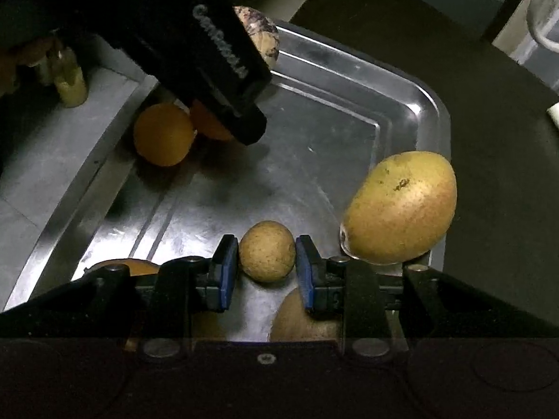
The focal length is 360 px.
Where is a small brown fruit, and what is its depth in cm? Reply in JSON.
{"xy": [266, 250], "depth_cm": 14.3}
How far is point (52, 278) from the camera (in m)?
0.151
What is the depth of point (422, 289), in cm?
7.8
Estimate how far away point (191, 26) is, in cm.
8.7
